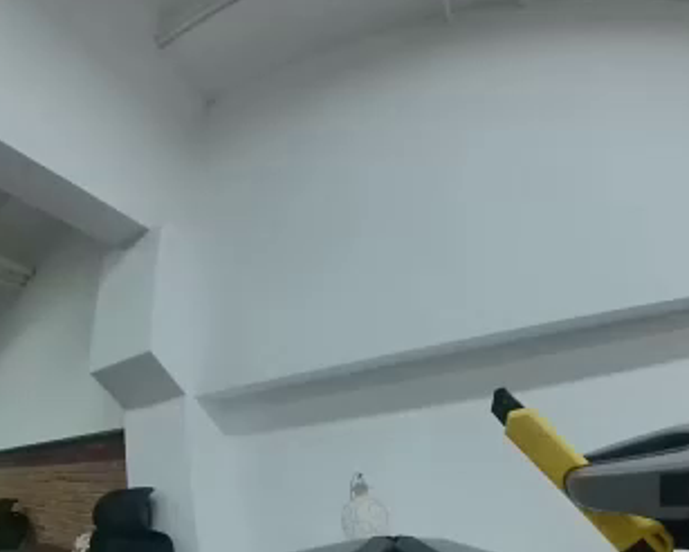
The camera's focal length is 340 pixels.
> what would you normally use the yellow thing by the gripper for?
cutting things
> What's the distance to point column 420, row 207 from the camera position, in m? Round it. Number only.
1.07
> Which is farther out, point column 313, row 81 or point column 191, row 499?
point column 313, row 81
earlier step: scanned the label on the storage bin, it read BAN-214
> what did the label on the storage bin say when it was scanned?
the bin's label said BAN-214.
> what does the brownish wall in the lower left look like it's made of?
brick
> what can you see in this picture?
there's a yellow utility knife, parts of a grey gripper, white walls with a ledge, a brick wall and the top of a black chair.
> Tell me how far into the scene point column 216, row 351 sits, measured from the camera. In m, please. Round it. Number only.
1.17
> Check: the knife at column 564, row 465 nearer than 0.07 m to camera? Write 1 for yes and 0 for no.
0
